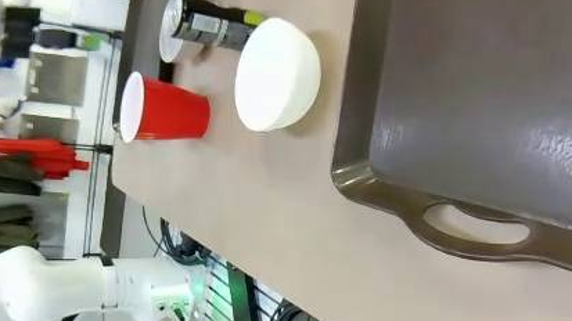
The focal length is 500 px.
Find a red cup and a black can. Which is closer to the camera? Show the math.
Red cup: pixel (158, 109), depth: about 64.9 cm
Black can: pixel (195, 20), depth: about 52.6 cm
Compare the depths: 52.6 < 64.9
Answer: black can
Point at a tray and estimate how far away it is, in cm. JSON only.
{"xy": [521, 74], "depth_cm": 29.2}
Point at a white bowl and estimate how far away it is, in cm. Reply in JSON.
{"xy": [279, 68], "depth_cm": 46.0}
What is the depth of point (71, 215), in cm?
418.0
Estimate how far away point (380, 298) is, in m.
0.405
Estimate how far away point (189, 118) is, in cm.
69.1
